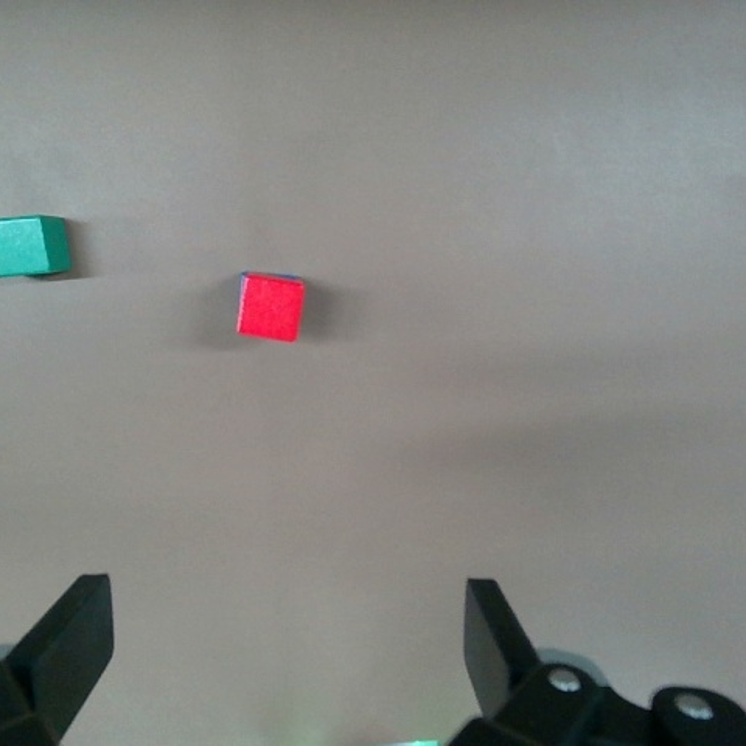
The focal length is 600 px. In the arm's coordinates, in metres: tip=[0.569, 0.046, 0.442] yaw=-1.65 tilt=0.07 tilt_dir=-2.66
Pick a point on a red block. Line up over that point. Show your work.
Red block: pixel (271, 310)
Going straight down, the gripper lands at: (302, 356)
Offset right in the picture ≈ -0.026 m
Offset up in the picture ≈ 0.052 m
Picture right, in the arm's axes = (cos(yaw), sin(yaw)) = (cos(-1.65), sin(-1.65)) = (-0.079, -0.997)
Picture up, in the arm's axes = (-sin(yaw), cos(yaw)) = (0.997, -0.079)
Move = offset right × picture right + offset up × picture up = -0.026 × (-0.079, -0.997) + 0.052 × (0.997, -0.079) = (0.054, 0.022) m
New position = tip + move = (0.569, 0.046) + (0.054, 0.022) = (0.623, 0.068) m
Distance to move = √(0.054² + 0.022²) = 0.058 m
Lined up before the move (within 0.02 m)? 0.058 ≥ 0.02, so no
